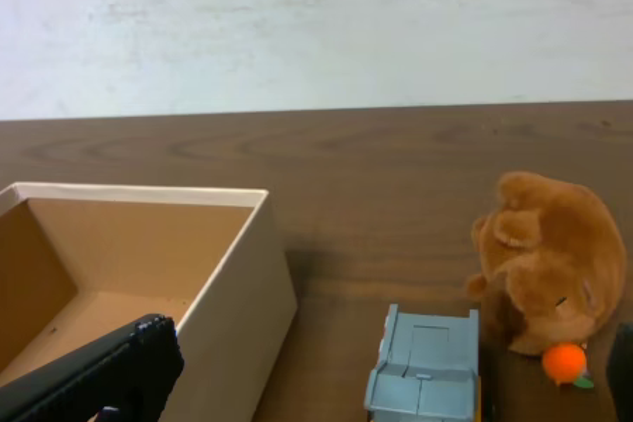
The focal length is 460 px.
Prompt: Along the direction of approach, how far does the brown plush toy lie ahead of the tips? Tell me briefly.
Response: Around 13.0 centimeters forward.

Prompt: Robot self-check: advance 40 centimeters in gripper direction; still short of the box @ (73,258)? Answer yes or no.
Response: no

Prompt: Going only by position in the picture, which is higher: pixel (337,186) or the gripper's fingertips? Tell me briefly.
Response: Pixel (337,186) is higher in the picture.

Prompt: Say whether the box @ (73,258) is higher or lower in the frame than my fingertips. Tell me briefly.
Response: In the frame, the box @ (73,258) appears higher than the fingertips.

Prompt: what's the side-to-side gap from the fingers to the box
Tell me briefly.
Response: Probably 23.0 centimeters to the left.

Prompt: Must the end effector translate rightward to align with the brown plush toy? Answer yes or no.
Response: yes

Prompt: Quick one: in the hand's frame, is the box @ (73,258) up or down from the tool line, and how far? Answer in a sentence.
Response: Move the gripper 11.3 centimeters down.

